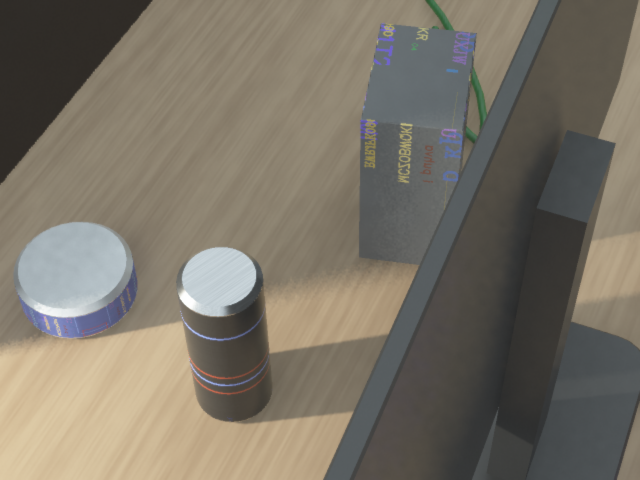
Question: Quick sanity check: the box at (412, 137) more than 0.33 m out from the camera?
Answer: yes

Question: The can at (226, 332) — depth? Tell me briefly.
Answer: 0.759 m or so.

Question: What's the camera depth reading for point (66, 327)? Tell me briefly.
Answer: I'd estimate 0.877 m.

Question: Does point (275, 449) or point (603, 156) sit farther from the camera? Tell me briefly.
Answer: My answer is point (275, 449).

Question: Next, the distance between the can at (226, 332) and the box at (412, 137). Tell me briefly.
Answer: roughly 0.181 m

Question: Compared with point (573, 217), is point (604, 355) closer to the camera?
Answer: no

